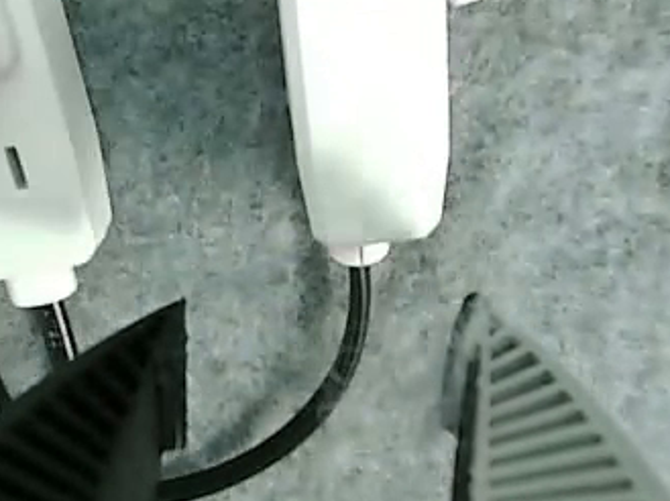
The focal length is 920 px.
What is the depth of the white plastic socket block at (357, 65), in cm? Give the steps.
Physical size ≈ 2.0 cm
Edge pixels: (288, 73), (446, 56)
Size in the image = √((446 − 288)² + (73 − 56)²) = 159 px
Distance = focal length × physical size ÷ size in the image = 920 × 2.0 ÷ 159 = 11.6 cm
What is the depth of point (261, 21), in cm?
14.7
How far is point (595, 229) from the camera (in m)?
0.154
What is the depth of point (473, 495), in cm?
9.1
